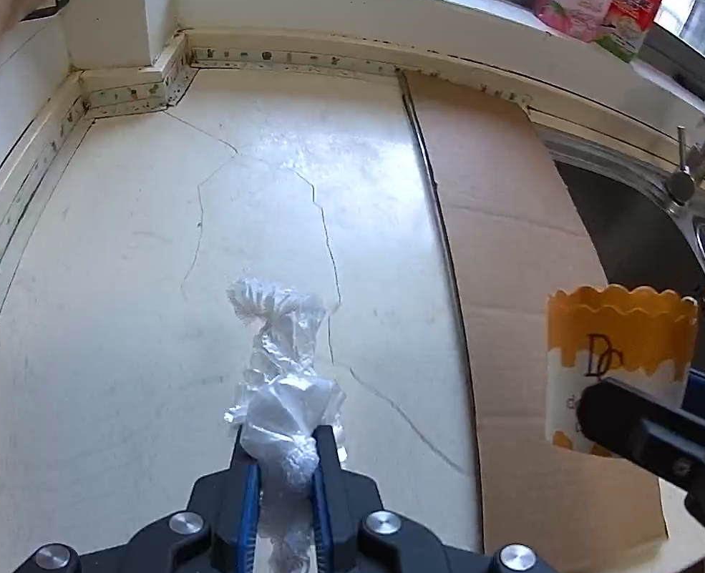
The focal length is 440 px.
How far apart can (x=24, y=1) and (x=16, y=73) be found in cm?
7.6

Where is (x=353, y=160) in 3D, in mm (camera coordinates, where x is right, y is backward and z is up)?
(3, -383, 112)

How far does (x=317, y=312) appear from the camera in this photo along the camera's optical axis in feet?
0.477

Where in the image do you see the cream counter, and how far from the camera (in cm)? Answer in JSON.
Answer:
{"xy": [99, 328], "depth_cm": 24.0}

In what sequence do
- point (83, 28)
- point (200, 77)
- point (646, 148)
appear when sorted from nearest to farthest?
point (83, 28)
point (200, 77)
point (646, 148)

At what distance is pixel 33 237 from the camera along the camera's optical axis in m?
0.270

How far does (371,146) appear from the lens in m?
0.403

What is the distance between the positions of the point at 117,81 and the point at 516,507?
49.2cm

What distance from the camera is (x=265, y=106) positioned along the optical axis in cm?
41.6

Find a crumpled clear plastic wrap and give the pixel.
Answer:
[281, 371]

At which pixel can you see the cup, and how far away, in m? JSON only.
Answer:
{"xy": [614, 364], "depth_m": 0.117}

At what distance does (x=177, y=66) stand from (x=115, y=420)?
0.385m

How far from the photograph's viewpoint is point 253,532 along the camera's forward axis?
80mm

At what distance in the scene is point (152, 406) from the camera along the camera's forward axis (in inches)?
8.70

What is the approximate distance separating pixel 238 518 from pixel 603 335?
113 millimetres

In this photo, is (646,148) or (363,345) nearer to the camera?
(363,345)

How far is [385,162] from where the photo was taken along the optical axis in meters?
0.391

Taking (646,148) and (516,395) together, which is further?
(646,148)

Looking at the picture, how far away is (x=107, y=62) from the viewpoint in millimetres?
354

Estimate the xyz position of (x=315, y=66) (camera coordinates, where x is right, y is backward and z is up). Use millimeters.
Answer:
(-36, -487, 268)
